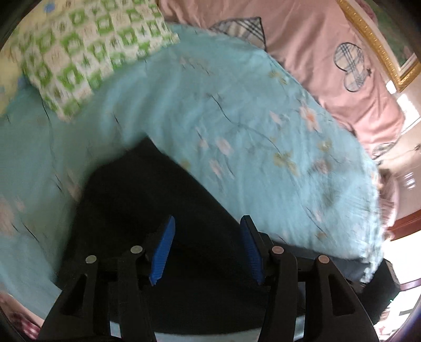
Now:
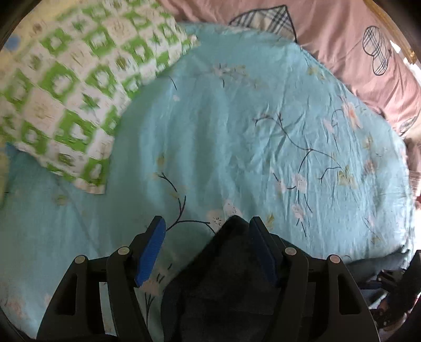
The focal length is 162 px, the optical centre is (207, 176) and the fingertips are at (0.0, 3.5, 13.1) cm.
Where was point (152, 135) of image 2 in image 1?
[117, 92]
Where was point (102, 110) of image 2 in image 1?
[91, 69]
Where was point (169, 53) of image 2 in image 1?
[150, 43]
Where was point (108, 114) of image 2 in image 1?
[94, 73]
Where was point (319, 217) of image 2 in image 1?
[241, 180]
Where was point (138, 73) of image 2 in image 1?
[122, 52]
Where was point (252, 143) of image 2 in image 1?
[187, 107]
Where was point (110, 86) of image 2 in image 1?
[101, 56]
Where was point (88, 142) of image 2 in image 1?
[76, 87]
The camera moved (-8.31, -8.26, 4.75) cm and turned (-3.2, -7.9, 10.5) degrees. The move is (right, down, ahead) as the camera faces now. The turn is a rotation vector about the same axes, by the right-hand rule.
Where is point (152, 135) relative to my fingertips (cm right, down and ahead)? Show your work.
In image 1: (117, 92)
Lens distortion: too large to triangulate
Depth by eye ≈ 19.4 cm
Right of the camera ≈ -7.0 cm
Down from the camera ≈ -5.2 cm
From the fingertips = (right, down, depth) - fingertips = (-7.0, -5.2, 19.4) - (0.0, 3.5, 13.1) = (-7.0, -8.7, 6.3) cm
Between the fingers? no
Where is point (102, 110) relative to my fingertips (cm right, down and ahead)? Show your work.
In image 1: (91, 69)
Lens distortion: too large to triangulate
Depth by eye ≈ 15.3 cm
Right of the camera ≈ -12.5 cm
Down from the camera ≈ -7.9 cm
From the fingertips = (right, down, depth) - fingertips = (-12.5, -7.9, 15.3) - (0.0, 3.5, 13.1) = (-12.5, -11.4, 2.2) cm
Between the fingers? no
